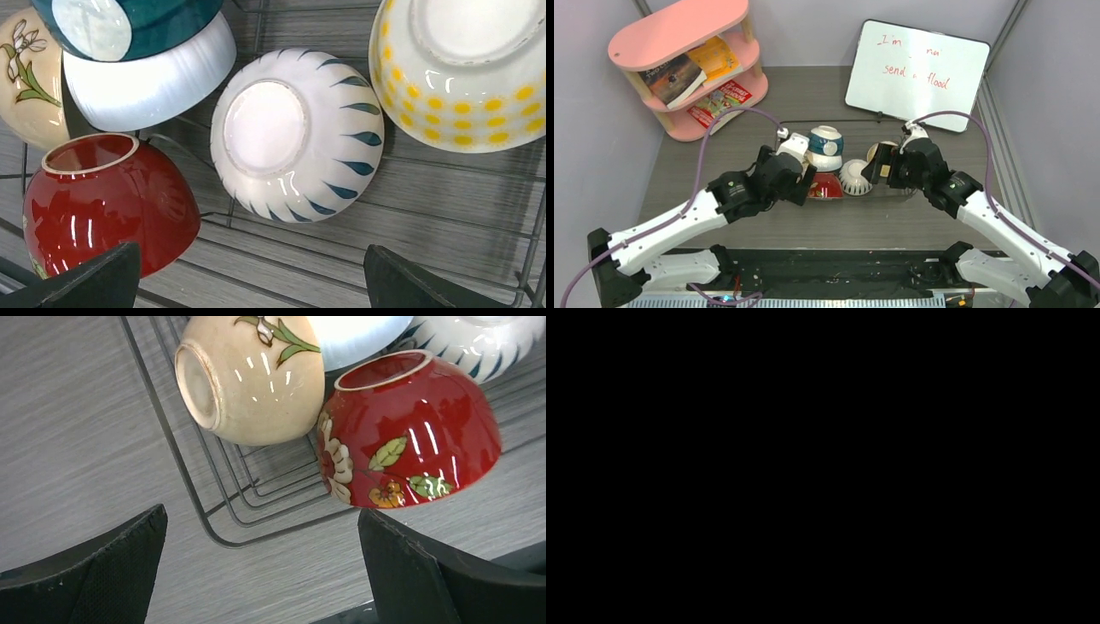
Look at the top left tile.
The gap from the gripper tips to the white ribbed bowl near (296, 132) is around 87 millimetres.
